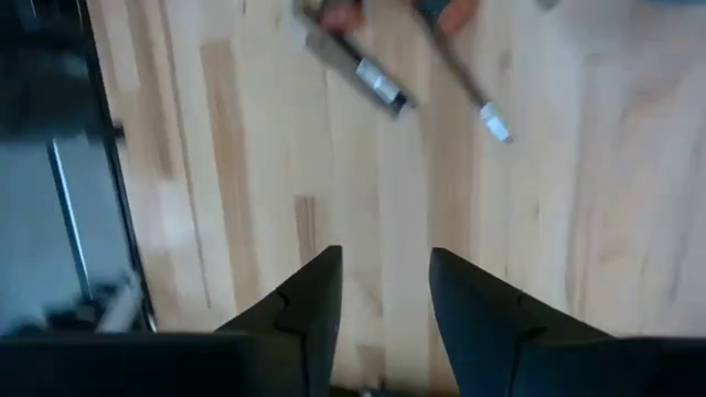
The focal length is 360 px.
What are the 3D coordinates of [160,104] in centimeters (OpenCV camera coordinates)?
(-20.8, -10.3, 38.5)

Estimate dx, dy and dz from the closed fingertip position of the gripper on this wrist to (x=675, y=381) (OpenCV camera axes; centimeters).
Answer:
(2.2, 0.0, -7.3)

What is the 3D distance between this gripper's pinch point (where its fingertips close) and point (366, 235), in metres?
0.232

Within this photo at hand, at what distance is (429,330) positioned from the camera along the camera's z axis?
0.342 meters

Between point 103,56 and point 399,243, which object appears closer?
point 399,243

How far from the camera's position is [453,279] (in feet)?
0.275

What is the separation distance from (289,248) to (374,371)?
156mm

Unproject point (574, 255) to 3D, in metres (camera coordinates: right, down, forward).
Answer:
(0.176, 0.044, 0.284)

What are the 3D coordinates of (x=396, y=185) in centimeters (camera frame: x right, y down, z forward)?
(3.9, -1.3, 32.0)

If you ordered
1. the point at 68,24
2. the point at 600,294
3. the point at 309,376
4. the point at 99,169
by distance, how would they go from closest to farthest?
the point at 309,376 < the point at 600,294 < the point at 68,24 < the point at 99,169

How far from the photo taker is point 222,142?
370 mm

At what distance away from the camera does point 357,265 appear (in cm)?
35.2

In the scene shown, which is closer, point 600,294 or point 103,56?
point 600,294

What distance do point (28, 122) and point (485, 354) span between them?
526 millimetres

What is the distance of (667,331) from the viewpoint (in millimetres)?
275

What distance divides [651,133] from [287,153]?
29.1 centimetres

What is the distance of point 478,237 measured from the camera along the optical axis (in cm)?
30.6

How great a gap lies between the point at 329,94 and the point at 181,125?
17.5 cm

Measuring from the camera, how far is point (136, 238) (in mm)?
448

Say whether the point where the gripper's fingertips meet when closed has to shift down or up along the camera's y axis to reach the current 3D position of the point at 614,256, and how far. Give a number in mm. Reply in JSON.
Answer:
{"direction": "down", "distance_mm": 25}

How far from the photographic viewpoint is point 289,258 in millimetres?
377

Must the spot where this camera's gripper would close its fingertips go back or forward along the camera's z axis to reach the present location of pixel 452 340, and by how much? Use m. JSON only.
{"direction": "back", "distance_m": 0.022}

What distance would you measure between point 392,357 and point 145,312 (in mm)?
331

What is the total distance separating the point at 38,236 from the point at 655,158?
72.8cm

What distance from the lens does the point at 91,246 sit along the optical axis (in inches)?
19.03

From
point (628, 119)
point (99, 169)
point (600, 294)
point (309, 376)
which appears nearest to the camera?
point (309, 376)
